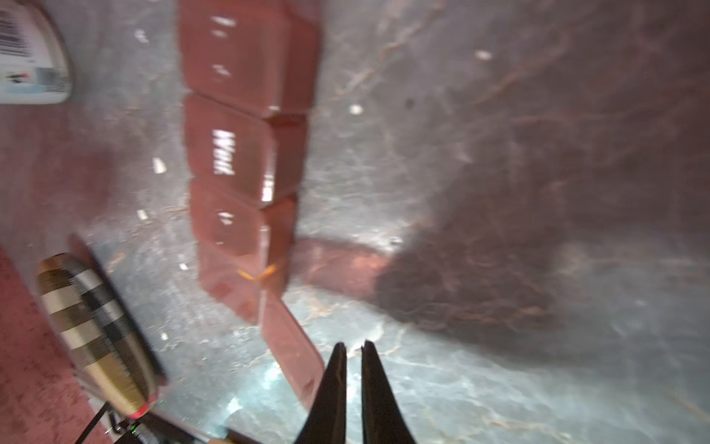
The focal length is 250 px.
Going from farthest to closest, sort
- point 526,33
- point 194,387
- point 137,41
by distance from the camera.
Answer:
1. point 194,387
2. point 137,41
3. point 526,33

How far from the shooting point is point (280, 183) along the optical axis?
87 millimetres

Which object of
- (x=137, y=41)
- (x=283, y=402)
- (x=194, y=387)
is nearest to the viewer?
(x=137, y=41)

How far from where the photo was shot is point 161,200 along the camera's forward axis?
0.503 feet

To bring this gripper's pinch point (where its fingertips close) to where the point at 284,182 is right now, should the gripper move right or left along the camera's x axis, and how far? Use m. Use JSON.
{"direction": "left", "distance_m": 0.023}

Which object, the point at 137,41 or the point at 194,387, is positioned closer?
the point at 137,41

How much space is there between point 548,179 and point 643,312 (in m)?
0.04

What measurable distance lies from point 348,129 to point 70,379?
0.73 m

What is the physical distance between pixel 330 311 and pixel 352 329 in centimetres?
1.3

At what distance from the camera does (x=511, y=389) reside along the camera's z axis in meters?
0.09

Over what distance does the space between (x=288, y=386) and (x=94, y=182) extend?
0.20 meters

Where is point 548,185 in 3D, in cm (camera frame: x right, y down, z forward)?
(5.4, -0.8, 6.8)

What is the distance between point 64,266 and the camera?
212mm

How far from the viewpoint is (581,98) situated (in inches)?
2.36

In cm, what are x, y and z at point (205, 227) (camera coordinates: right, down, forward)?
(-6.0, 0.4, 10.3)

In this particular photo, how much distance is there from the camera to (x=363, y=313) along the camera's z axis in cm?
11.2

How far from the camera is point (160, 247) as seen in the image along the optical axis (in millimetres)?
172

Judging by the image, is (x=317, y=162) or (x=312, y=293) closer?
(x=317, y=162)

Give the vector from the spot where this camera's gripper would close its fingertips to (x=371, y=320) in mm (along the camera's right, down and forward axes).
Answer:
(10, -7, 17)

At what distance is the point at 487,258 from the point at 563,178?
0.096 feet

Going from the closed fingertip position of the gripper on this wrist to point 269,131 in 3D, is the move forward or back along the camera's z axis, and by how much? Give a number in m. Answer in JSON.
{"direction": "back", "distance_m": 0.019}

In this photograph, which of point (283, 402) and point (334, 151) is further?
point (283, 402)

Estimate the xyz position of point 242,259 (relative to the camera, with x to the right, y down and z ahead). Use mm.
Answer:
(-44, 17, 100)

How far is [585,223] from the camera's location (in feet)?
0.22

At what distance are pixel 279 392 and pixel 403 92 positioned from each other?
182mm

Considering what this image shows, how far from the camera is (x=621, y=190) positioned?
62mm

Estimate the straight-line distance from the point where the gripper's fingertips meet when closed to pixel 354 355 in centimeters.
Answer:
3.2
